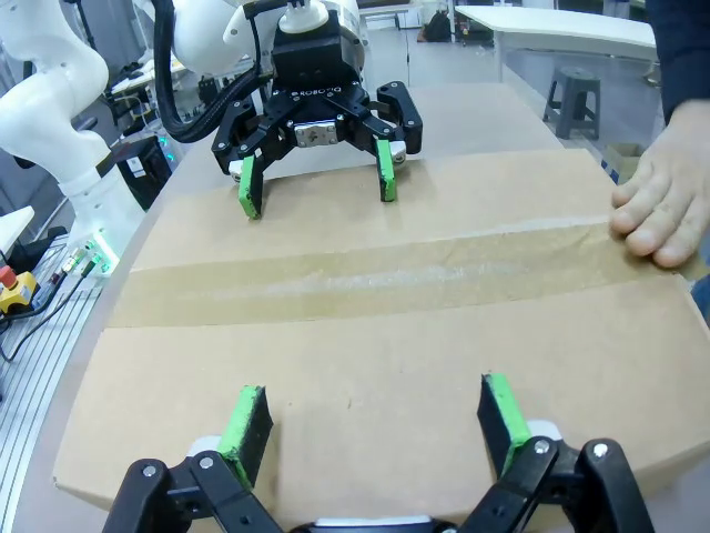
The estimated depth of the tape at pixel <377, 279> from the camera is 199mm.
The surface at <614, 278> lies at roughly 176mm from the camera.
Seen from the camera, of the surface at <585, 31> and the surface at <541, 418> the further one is the surface at <585, 31>.
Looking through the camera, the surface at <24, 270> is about 911mm away.
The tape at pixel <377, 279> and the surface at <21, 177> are 3414mm apart.
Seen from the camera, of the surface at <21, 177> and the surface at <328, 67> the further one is the surface at <21, 177>.
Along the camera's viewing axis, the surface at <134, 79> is 1621mm out.
